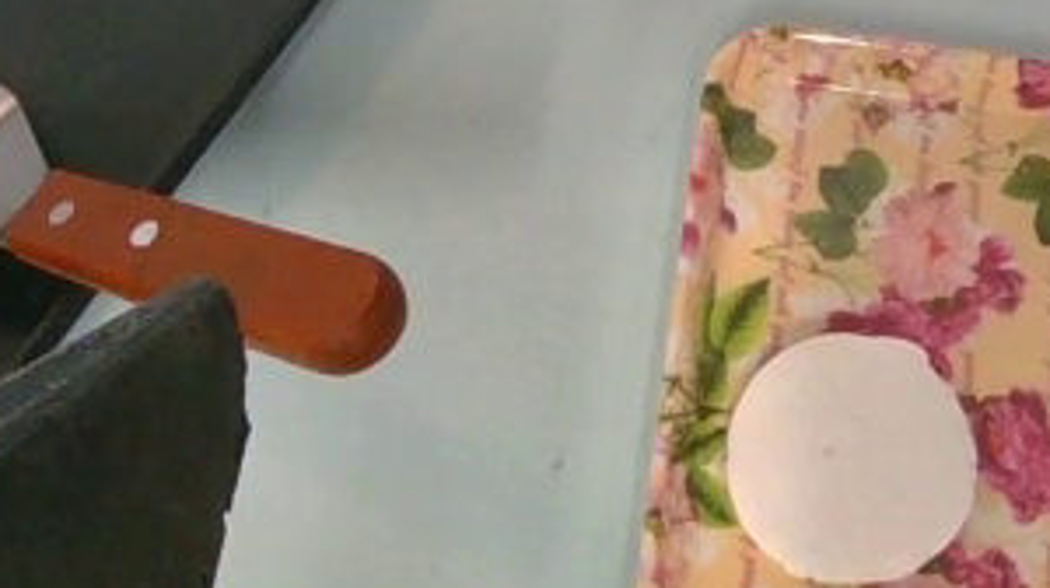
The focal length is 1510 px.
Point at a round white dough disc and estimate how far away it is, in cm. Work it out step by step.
Location: (852, 470)
Endpoints: (726, 460), (974, 460)
Size in the image = 974 - 726 = 248 px
Physical size ≈ 6.4 cm
Depth = focal length × physical size / size in the image = 1510 × 6.4 / 248 = 39.0 cm
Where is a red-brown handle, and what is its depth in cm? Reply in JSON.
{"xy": [131, 243], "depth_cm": 33.6}
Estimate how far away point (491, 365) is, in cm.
39.9
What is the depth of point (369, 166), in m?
0.424
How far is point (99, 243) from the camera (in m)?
0.342
